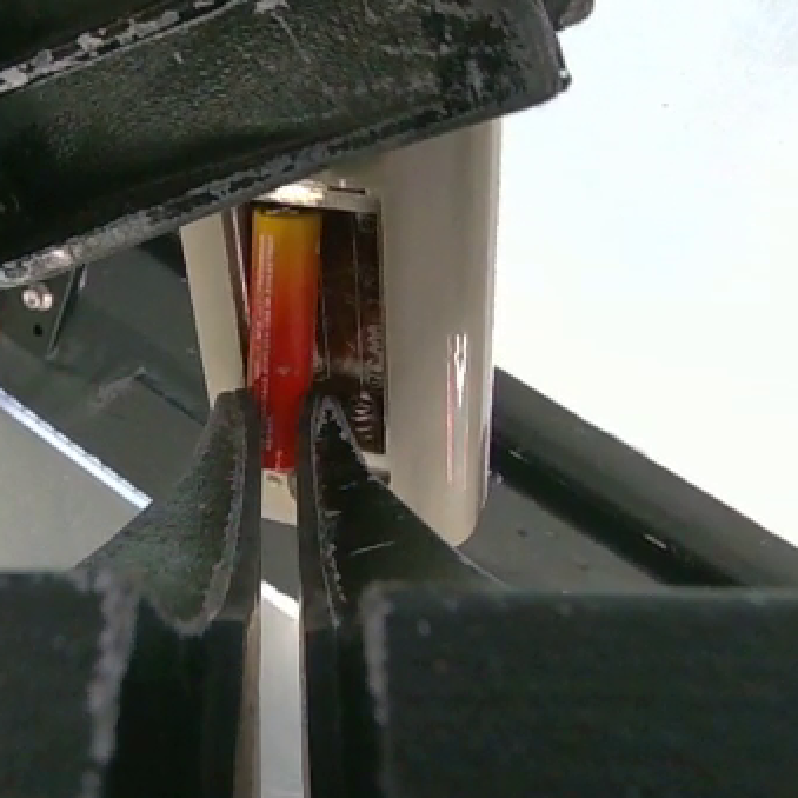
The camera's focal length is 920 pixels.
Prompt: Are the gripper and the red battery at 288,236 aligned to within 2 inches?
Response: Yes

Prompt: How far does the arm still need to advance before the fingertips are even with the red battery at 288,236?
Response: Approximately 0.9 centimetres

